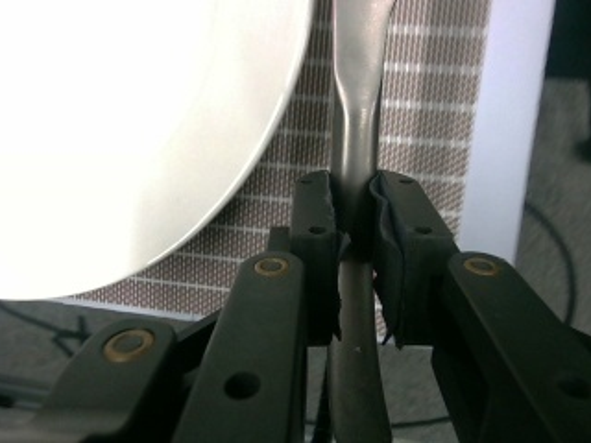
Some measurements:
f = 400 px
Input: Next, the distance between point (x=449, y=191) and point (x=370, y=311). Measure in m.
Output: 0.068 m
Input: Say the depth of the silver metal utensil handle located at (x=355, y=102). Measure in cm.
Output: 9.9 cm
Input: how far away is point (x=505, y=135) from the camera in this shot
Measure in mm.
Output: 139 mm
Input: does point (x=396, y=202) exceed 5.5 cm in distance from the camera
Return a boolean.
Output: True
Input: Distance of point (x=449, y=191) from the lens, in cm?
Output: 14.5 cm
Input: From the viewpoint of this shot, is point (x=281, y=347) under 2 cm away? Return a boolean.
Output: False
